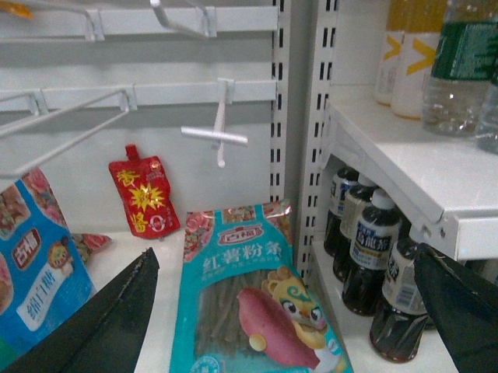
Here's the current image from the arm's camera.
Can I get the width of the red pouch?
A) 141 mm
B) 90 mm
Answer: B
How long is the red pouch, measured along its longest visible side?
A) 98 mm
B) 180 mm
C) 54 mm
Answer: B
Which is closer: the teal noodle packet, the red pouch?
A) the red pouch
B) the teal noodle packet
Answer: B
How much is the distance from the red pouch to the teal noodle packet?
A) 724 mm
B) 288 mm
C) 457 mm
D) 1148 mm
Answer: B
